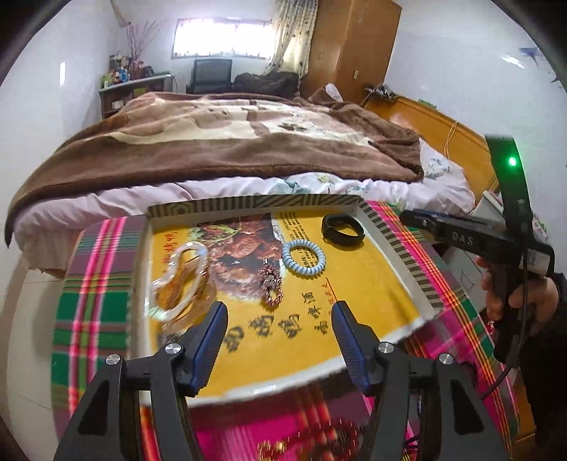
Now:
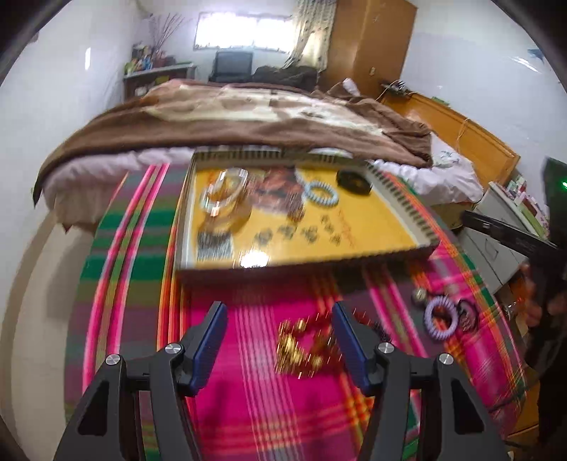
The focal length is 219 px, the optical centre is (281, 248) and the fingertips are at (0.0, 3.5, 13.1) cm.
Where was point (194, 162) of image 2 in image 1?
[149, 222]
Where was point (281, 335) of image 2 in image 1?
[260, 457]
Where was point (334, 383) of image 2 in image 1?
out of view
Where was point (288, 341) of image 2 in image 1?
out of view
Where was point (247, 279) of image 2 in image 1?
[217, 405]
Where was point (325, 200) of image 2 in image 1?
[308, 269]
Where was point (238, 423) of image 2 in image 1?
out of view
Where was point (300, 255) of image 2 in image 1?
[278, 362]
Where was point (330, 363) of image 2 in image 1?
out of view
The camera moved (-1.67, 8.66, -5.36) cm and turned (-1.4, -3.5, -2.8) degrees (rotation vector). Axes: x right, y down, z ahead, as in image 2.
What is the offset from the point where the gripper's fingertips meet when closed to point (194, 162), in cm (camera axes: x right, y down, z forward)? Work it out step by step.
In image 1: (149, 222)
Lens distortion: too large to triangulate
Estimated depth ~ 29.7 cm
Right of the camera ~ -13.3 cm
Down from the camera ~ -13.0 cm
Offset = (right, down, depth) - fingertips = (-13.3, -13.0, 29.7) - (0.0, 3.5, 13.1) = (-13.3, -16.5, 16.6) cm
Would closing now pinch that exact spot? no
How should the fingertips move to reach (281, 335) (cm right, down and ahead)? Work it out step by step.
In image 1: (260, 457)
Lens distortion: too large to triangulate
Estimated depth ~ 16.8 cm
Right of the camera ~ 0.0 cm
Down from the camera ~ 7.1 cm
Offset = (right, down, depth) - fingertips = (0.0, 7.1, 16.8) - (0.0, 3.5, 13.1) = (0.0, 3.6, 3.7) cm
Would closing now pinch that exact spot? no
